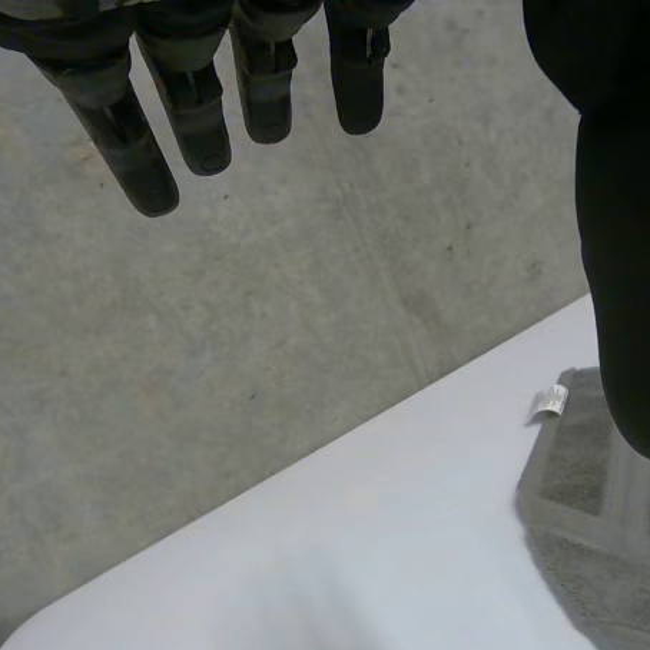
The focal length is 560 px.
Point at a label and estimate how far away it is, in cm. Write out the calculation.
Location: (549, 403)
Endpoints: (531, 405), (566, 398)
Size in pixels = √((566 - 531)² + (405 - 398)²) = 36 px
Actual size ≈ 3.9 cm
Distance from the camera = focal length · actual size / size in pixels = 560 · 3.9 / 36 = 60.7 cm
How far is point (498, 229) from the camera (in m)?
0.75
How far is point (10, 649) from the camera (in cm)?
56.1
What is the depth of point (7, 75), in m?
0.52
